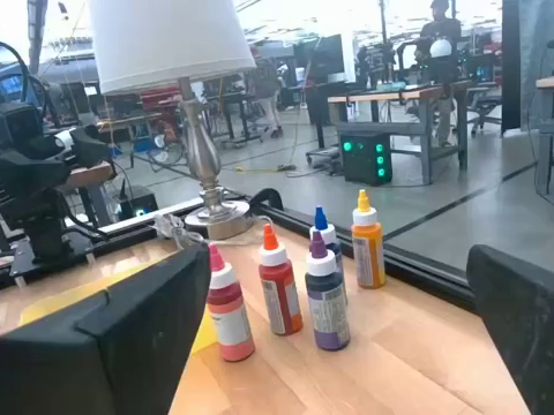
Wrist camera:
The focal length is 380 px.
Tell me how far the end effector's fingertips are from the small bottle at pixel (226, 307). Round it. Say it as you would aloud. Answer: Twenty-six centimetres.
Is the white cap at pixel (365, 218) left or right of the gripper, and by how much? Round it. Say it as you would aloud. Answer: Seven centimetres right.
I need the approach-axis distance from the fingertips to the white cap at pixel (365, 218). Round it. Say it as you would aloud. Answer: Thirty centimetres.
